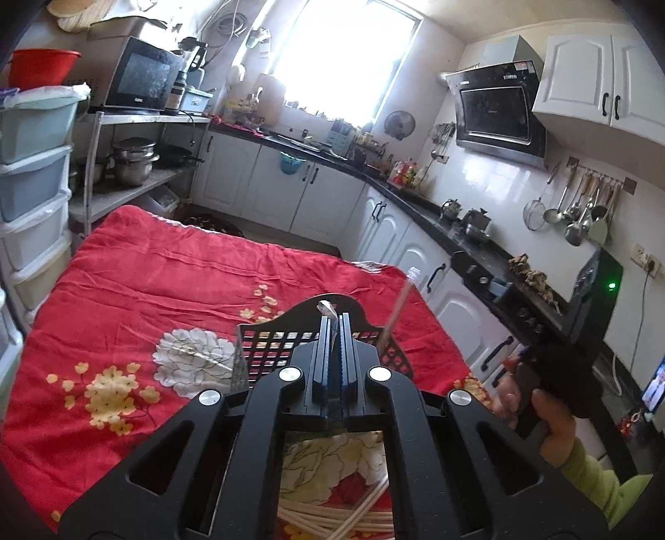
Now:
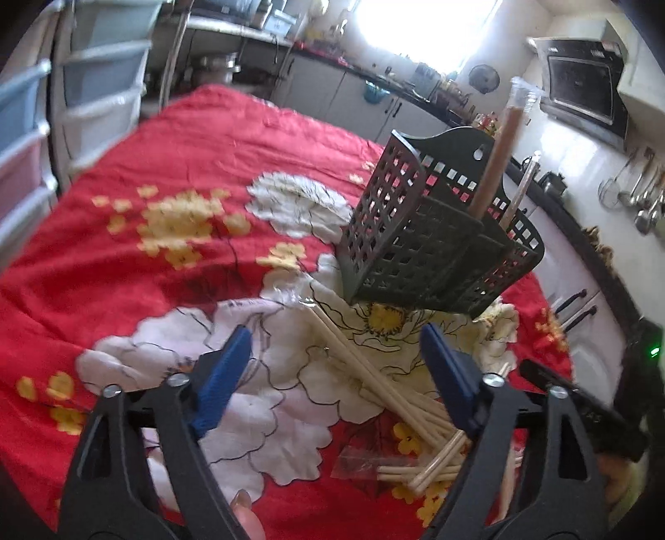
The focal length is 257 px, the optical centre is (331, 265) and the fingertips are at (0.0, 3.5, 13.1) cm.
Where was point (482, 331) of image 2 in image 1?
[367, 440]
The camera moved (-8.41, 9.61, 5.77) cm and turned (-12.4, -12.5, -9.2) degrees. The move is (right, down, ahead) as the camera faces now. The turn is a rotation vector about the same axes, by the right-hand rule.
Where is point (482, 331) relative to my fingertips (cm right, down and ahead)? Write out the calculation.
Same point in image 1: (367, 440)
Lens distortion: too large to triangulate
Depth by eye ~ 23.4 cm
Right of the camera ~ 16.1 cm
Down from the camera ~ 7.1 cm
From the fingertips = (right, down, depth) - fingertips = (16.1, 7.1, 23.4) - (0.0, 3.5, 13.1) = (16.1, 3.6, 10.3) cm
Between the fingers? no
